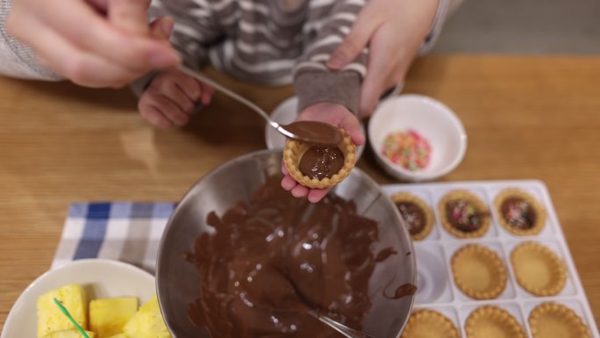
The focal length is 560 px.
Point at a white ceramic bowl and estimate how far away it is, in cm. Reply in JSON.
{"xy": [425, 125], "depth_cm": 59.2}
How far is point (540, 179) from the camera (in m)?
0.567
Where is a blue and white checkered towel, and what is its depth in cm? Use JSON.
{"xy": [114, 232], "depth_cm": 50.5}
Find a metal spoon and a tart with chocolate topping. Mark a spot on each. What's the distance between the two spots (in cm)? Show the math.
Metal spoon: pixel (288, 131), depth ≈ 41.8 cm
Tart with chocolate topping: pixel (319, 161), depth ≈ 42.1 cm
Offset across the image ≈ 3.3 cm
Depth offset = 42.1 − 41.8 = 0.3 cm
Distance = √(offset across the image² + depth offset²) = √(3.3² + 0.3²) = 3.3 cm
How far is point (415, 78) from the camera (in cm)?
61.8
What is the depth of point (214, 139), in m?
0.559
